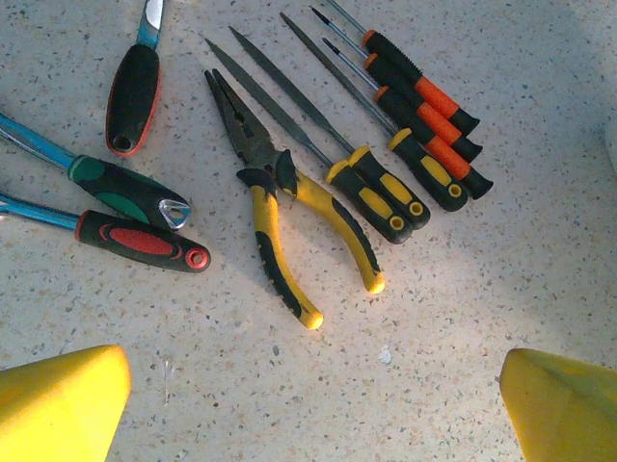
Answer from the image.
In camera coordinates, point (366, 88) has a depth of 249 millimeters.
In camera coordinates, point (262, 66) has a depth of 237 millimeters.
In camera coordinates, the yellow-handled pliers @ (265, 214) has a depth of 206 millimeters.
